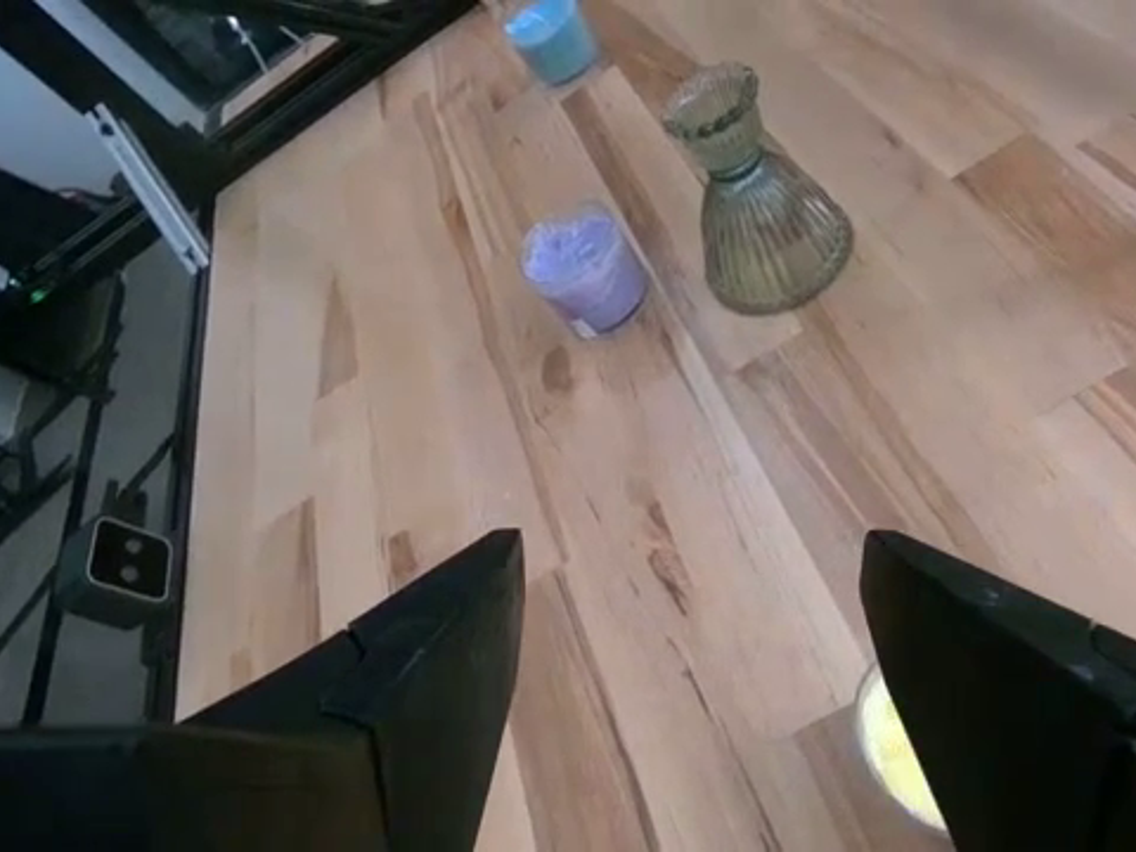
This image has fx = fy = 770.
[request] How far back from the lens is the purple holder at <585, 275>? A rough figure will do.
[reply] 14 inches
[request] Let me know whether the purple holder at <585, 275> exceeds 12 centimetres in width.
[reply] No
